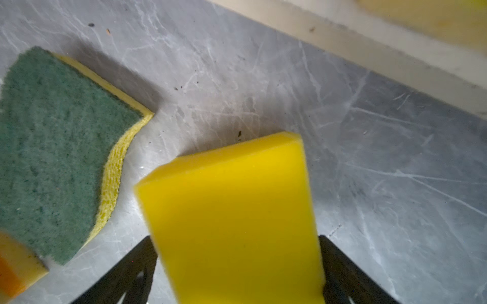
| in-hand camera vertical offset from the tool axis to the green-topped sponge | up by 55 mm |
| approach-axis distance from the jaw tips to the green-topped sponge | 35 mm |
| the green-topped sponge horizontal offset from tool tip | left by 96 mm |
